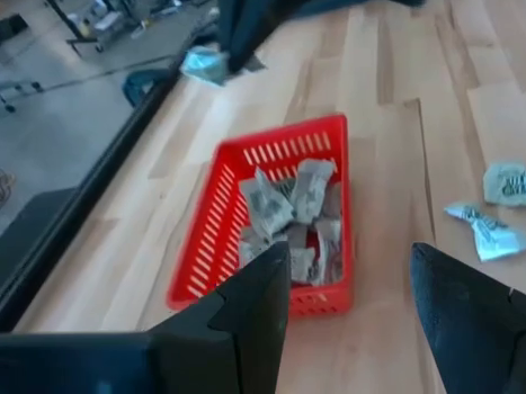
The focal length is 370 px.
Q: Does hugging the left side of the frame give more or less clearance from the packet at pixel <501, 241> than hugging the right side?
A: more
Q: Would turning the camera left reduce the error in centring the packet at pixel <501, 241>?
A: no
